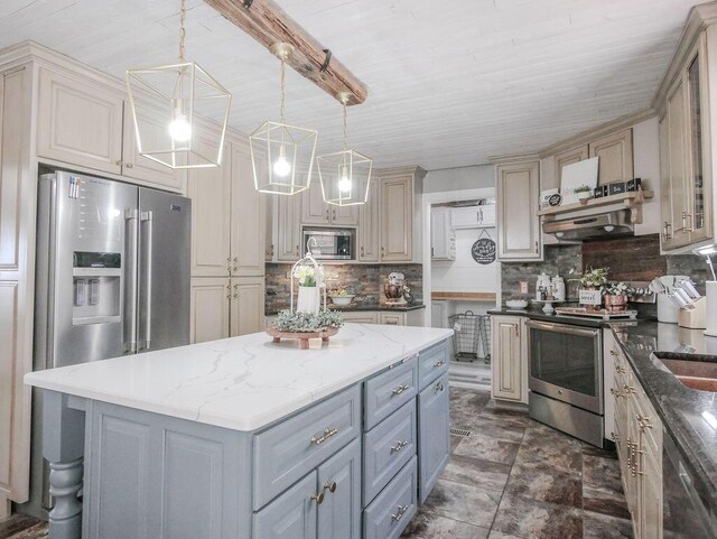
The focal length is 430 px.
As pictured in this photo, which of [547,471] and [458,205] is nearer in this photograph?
[547,471]

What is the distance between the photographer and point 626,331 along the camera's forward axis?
8.39ft

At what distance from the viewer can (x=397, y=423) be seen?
193cm

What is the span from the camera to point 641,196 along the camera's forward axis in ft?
9.96

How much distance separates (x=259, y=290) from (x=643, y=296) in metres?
3.16

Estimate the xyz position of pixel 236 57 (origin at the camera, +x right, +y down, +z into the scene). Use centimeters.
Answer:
(-69, -120, 243)

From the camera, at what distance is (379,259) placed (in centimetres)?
492

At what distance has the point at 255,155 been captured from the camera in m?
4.13

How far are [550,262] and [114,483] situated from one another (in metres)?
4.03

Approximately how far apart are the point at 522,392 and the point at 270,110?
3.23 meters

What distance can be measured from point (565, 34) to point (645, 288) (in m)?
2.20

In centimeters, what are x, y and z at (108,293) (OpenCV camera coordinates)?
(-147, 14, 251)

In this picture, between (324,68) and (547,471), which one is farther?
(547,471)

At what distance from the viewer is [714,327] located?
2.24 m

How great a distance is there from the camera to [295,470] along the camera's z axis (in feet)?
4.09

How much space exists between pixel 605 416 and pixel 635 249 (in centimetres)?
142

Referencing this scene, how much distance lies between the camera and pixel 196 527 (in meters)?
1.15

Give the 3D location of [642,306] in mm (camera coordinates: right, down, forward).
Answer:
(2267, 295, 3418)

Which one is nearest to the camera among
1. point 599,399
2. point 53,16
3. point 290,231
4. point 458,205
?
point 53,16

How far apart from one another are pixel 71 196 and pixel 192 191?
939 millimetres

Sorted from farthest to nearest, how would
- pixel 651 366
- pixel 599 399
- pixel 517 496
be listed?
pixel 599 399
pixel 517 496
pixel 651 366

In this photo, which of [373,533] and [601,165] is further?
[601,165]

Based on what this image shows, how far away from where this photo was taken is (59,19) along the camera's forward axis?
2064 mm
